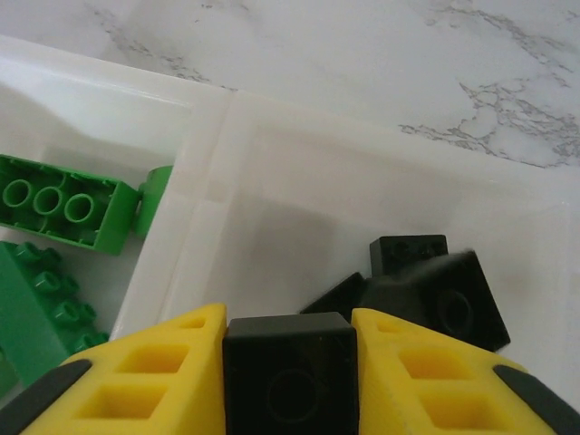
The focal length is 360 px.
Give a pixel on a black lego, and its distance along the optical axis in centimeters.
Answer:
(291, 377), 8.1 centimeters

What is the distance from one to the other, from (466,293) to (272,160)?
0.088 m

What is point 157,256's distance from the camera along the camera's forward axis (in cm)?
9.9

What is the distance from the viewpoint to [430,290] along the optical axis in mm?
135

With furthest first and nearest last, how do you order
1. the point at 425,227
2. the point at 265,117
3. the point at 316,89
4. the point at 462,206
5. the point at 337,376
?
the point at 316,89 → the point at 425,227 → the point at 462,206 → the point at 265,117 → the point at 337,376

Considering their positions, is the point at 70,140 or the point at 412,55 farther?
the point at 412,55

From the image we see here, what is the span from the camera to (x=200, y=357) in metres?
0.067

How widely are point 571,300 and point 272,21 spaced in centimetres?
20.5

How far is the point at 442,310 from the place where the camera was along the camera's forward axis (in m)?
0.132

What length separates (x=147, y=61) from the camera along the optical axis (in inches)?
8.07

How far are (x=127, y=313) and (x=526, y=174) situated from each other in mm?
125

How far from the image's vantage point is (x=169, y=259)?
0.099 meters

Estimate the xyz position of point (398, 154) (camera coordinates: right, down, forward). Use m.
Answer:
(0.034, -0.019, 0.111)

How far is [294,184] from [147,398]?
10.6cm

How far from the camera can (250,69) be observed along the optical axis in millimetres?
206

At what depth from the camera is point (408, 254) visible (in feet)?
0.507

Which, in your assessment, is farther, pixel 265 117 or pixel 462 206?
pixel 462 206

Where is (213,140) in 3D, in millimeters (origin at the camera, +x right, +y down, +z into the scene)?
(-23, -23, 108)
